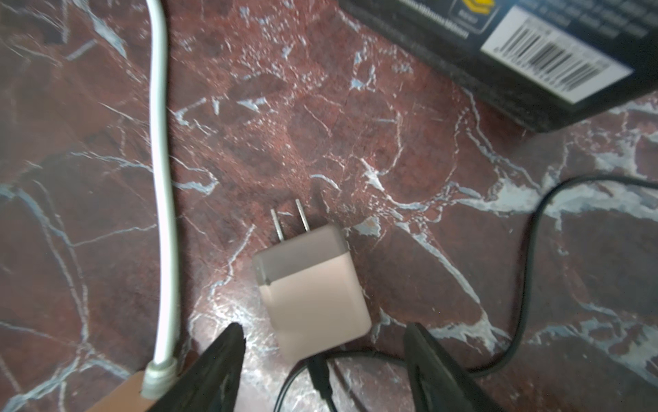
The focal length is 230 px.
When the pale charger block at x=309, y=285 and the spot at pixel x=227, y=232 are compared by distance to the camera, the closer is the pale charger block at x=309, y=285.
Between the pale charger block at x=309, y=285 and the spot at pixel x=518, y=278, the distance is 10 cm.
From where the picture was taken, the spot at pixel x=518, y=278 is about 12 cm away.
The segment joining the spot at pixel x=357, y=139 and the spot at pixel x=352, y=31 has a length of 6 cm.
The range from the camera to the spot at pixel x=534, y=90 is 10 cm.
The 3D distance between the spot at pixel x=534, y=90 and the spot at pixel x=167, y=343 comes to 20 cm.
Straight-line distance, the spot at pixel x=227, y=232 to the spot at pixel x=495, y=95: 15 cm.
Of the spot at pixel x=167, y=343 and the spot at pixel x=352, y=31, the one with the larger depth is the spot at pixel x=352, y=31.
